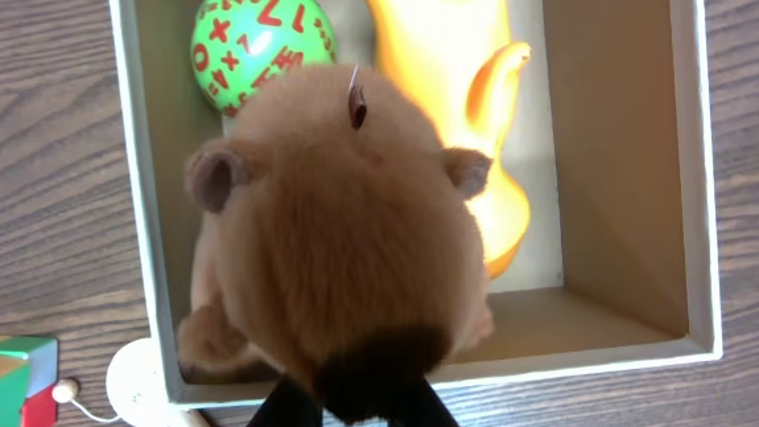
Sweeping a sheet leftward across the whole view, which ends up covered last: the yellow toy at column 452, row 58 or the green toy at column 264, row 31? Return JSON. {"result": "the green toy"}
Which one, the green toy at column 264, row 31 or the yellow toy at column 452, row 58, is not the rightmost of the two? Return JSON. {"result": "the green toy"}
